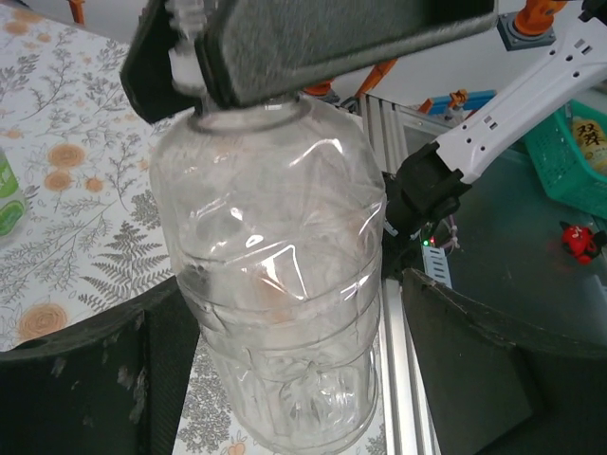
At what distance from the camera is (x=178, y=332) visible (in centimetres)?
11.9

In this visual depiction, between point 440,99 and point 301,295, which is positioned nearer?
point 301,295

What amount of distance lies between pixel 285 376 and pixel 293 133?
0.232 ft

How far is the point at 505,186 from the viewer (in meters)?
0.74

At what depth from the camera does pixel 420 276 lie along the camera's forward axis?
12.8cm

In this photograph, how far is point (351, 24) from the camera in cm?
7.5

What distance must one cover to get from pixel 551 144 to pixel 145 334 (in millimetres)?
888

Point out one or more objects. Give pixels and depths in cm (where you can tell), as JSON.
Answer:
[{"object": "colourless bottle", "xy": [275, 284], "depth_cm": 8.8}, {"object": "green-tinted bottle", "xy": [6, 204]}]

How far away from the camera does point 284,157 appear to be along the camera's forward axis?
0.08 m

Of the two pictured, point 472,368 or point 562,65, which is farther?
point 562,65

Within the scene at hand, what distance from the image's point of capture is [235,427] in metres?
0.37

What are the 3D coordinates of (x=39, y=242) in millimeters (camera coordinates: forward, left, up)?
(401, 284, -15)

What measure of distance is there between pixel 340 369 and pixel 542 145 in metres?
0.87

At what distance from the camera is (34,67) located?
524 millimetres

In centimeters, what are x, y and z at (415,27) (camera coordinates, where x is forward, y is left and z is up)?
(8.7, -2.7, 4.7)

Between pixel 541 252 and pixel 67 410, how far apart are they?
0.77 meters

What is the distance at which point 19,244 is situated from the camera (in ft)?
1.29

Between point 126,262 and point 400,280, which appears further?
point 400,280
